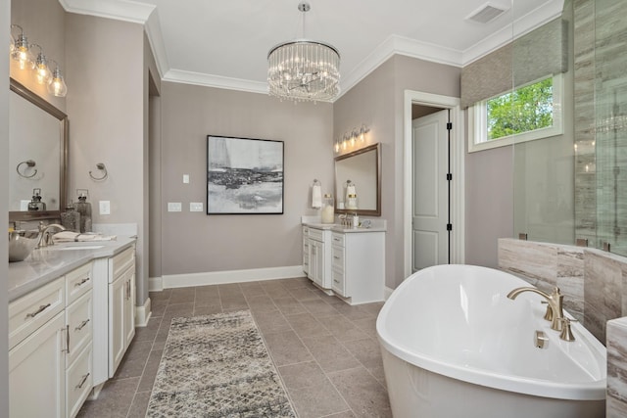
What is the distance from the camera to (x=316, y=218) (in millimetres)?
4844

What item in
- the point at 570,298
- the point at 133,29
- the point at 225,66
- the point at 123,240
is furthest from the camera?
the point at 225,66

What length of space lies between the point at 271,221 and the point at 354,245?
1.57m

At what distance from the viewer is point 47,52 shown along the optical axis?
232 cm

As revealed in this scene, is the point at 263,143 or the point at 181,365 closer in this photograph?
the point at 181,365

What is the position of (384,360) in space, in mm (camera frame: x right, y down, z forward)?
(318, 680, 1356)

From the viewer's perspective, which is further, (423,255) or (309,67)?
(423,255)

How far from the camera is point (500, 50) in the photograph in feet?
10.5

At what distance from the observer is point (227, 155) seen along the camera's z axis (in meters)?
4.37

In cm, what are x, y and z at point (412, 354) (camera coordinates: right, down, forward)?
(37, 54, 113)

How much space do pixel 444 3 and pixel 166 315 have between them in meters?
4.05

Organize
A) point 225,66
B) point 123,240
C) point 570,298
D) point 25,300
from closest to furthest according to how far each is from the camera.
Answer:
point 25,300, point 570,298, point 123,240, point 225,66

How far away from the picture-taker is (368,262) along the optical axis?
11.8ft

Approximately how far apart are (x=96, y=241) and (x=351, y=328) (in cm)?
221

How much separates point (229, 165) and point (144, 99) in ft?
5.25

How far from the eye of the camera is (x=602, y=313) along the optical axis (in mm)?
1523

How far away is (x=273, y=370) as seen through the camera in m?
2.09

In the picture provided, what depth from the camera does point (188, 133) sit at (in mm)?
4227

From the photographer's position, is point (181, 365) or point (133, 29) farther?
point (133, 29)

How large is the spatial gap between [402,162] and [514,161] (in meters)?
1.12

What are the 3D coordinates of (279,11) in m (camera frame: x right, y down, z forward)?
(-0.32, -1.88, 2.87)

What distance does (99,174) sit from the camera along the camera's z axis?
2.68m

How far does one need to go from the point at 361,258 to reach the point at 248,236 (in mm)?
1812
